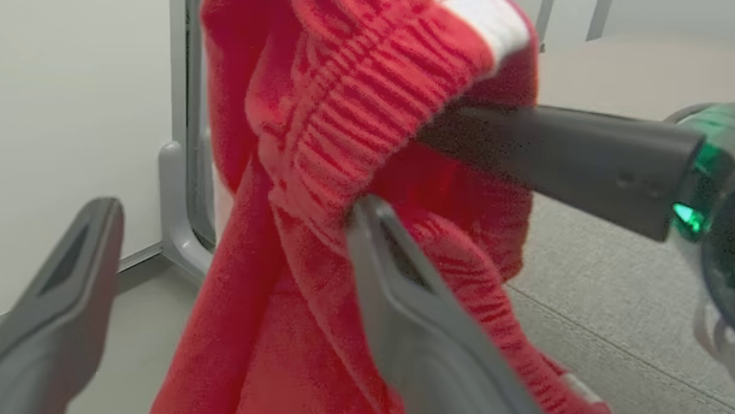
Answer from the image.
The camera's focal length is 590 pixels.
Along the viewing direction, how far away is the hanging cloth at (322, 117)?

3.9 inches

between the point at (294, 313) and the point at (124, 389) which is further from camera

The point at (124, 389)

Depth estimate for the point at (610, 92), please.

30.4 inches

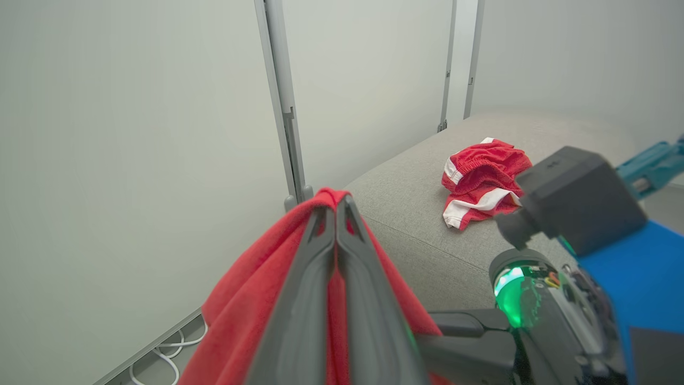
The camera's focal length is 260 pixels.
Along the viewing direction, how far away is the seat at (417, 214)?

19.1 inches

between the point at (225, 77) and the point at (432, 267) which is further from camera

The point at (225, 77)

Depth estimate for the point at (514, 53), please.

44.8 inches

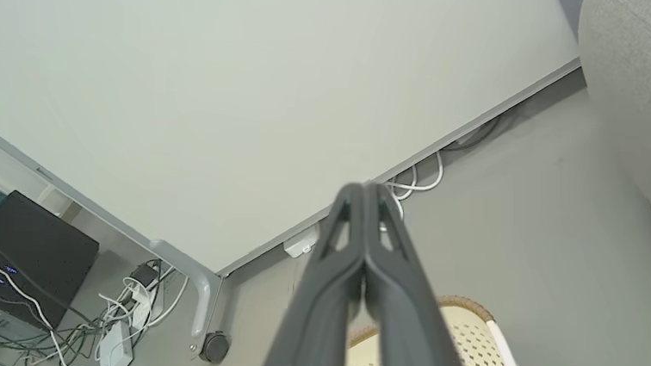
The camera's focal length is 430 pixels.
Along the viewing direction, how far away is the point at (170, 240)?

38.7 inches

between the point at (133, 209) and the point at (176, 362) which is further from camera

The point at (176, 362)

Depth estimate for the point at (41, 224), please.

78.0 inches

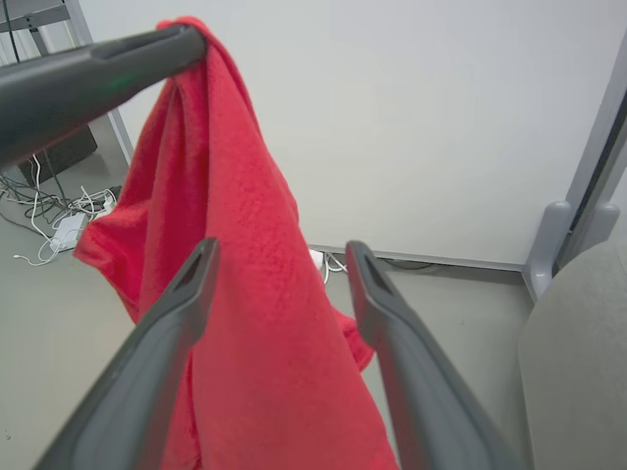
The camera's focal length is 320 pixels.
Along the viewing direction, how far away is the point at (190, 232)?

4.8 inches

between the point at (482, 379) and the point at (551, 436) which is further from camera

The point at (482, 379)

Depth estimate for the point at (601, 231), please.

25.2 inches

